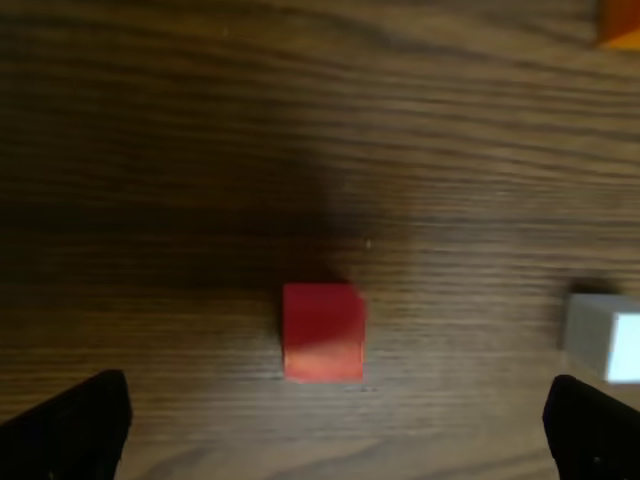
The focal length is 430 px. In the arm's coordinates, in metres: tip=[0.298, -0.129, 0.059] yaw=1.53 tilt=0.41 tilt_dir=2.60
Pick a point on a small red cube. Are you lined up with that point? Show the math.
Small red cube: pixel (324, 331)
Spot straight below the gripper: (314, 338)
Offset right in the image ≈ 0.003 m
Offset up in the image ≈ 0.002 m
Image right, in the arm's axes = (cos(yaw), sin(yaw)) = (cos(1.53), sin(1.53)) = (0.041, 0.999)
Image up, in the arm's axes = (-sin(yaw), cos(yaw)) = (-0.999, 0.041)
Move = offset right × image right + offset up × image up = 0.003 × (0.041, 0.999) + 0.002 × (-0.999, 0.041) = (-0.002, 0.003) m
Target = tip + move = (0.298, -0.129) + (-0.002, 0.003) = (0.296, -0.126) m
Distance to move = √((-0.002)² + 0.003²) = 0.004 m
Lined up (within 0.02 m)? 0.004 < 0.02, so yes
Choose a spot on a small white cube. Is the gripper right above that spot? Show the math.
Small white cube: pixel (622, 339)
Spot straight below the gripper: (314, 338)
Offset right in the image ≈ 0.111 m
Offset up in the image ≈ -0.005 m
Image right, in the arm's axes = (cos(yaw), sin(yaw)) = (cos(1.53), sin(1.53)) = (0.041, 0.999)
Image up, in the arm's axes = (-sin(yaw), cos(yaw)) = (-0.999, 0.041)
Move = offset right × image right + offset up × image up = 0.111 × (0.041, 0.999) + (-0.005) × (-0.999, 0.041) = (0.010, 0.111) m
Target = tip + move = (0.298, -0.129) + (0.010, 0.111) = (0.308, -0.018) m
Distance to move = √(0.010² + 0.111²) = 0.111 m
Lined up (within 0.02 m)? 0.111 ≥ 0.02, so no
